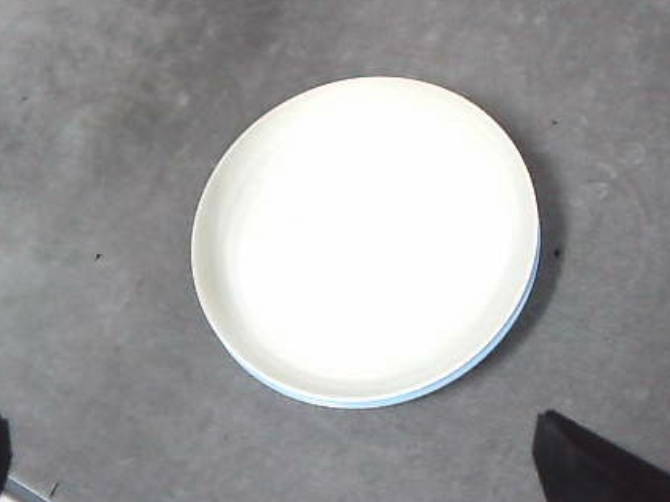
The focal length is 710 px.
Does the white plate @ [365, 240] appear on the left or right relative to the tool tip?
Right
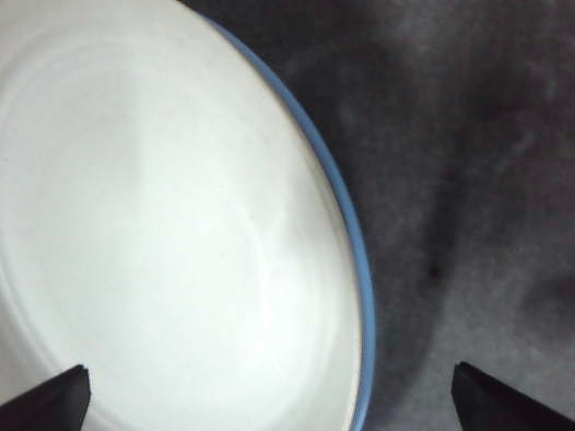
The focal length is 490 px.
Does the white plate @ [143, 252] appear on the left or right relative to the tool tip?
Left
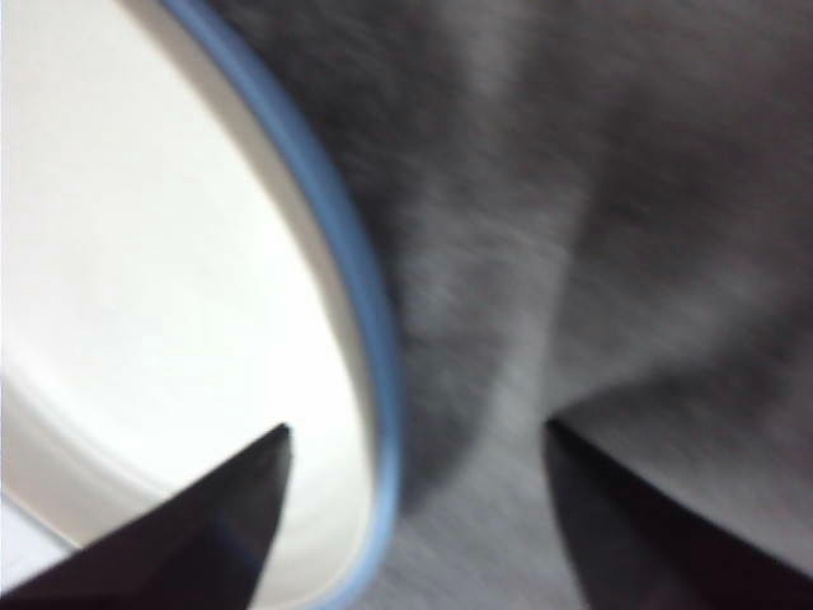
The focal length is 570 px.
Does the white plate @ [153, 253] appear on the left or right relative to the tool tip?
Left
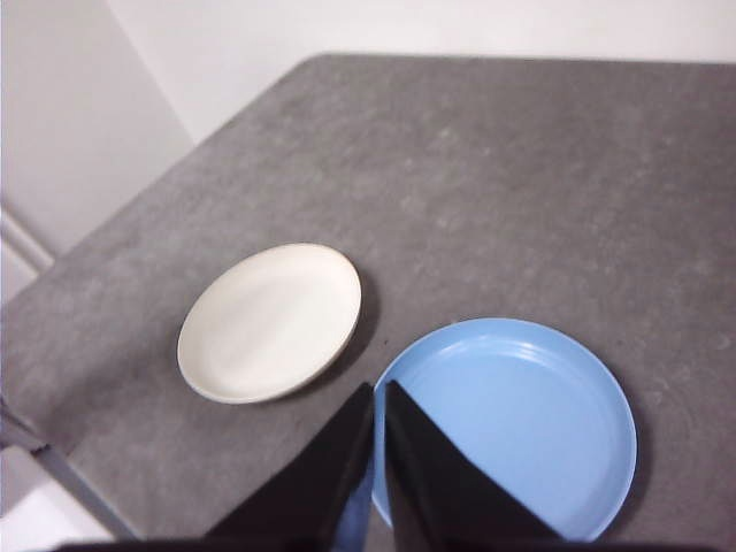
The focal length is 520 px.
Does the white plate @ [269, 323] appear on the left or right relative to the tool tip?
Left
